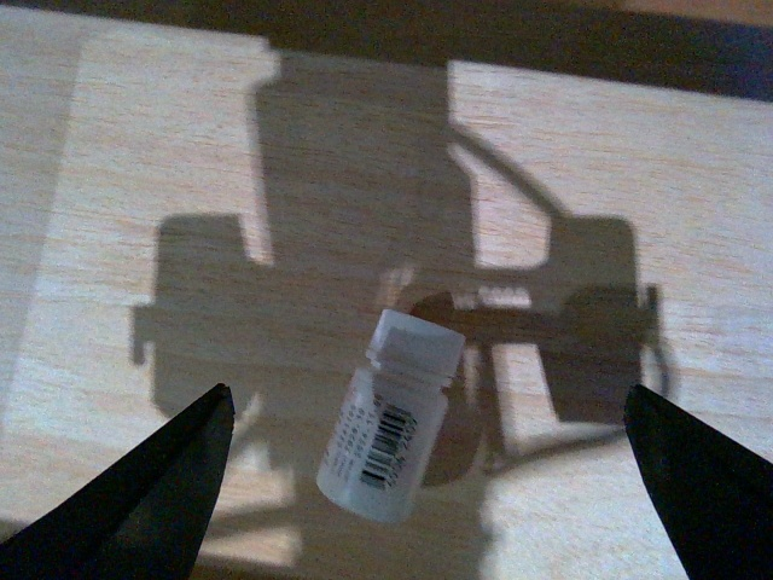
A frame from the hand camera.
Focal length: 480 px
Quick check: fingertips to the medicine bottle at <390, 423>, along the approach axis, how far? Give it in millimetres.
15 mm

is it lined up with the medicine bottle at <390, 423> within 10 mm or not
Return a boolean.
false

